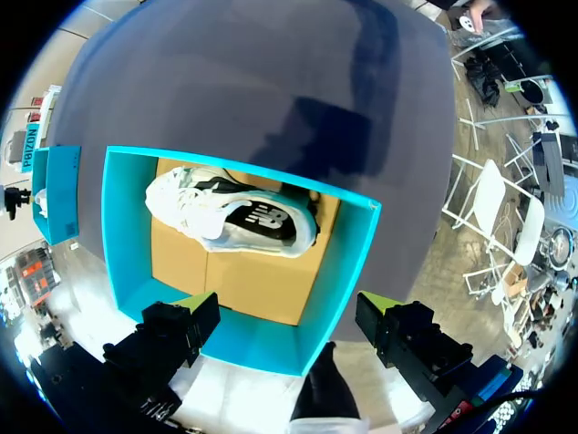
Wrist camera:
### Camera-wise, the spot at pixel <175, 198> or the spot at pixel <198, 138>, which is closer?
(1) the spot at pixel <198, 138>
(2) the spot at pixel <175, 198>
2

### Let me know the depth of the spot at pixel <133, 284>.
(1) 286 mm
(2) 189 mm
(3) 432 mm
1

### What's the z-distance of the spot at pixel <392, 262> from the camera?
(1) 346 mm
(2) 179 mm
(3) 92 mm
1

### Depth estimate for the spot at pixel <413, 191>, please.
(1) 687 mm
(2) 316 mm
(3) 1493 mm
2

